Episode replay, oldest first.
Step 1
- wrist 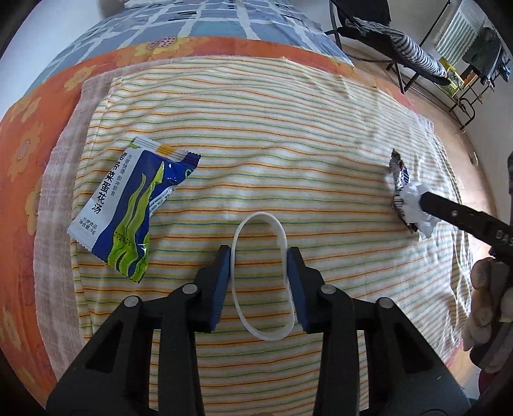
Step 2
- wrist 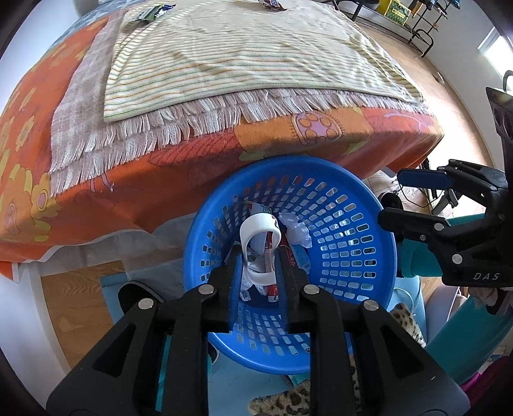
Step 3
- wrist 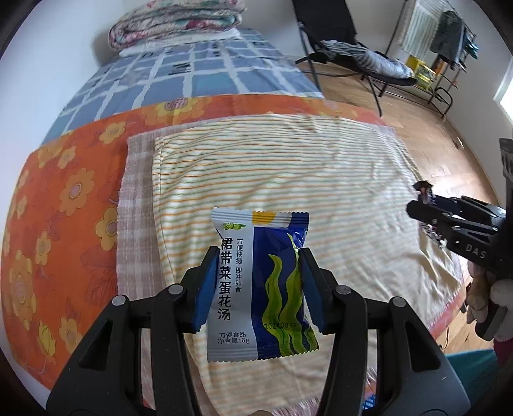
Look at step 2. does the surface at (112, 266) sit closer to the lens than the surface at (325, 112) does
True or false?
false

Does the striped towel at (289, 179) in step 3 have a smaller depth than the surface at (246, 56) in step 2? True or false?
false

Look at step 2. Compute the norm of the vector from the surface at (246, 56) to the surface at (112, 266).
50.9 cm

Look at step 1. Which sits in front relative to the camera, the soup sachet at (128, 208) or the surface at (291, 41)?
the soup sachet at (128, 208)

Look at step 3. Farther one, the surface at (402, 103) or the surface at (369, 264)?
the surface at (402, 103)

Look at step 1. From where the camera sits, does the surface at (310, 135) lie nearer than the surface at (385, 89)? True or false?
true

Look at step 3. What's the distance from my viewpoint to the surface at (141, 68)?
56.7 cm

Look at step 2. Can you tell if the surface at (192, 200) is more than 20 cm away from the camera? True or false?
true

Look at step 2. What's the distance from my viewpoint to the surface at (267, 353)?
17.9 cm

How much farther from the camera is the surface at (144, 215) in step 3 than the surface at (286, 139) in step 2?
7.6 cm

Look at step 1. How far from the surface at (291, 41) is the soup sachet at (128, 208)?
46.5 cm

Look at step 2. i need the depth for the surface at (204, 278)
20.7 cm

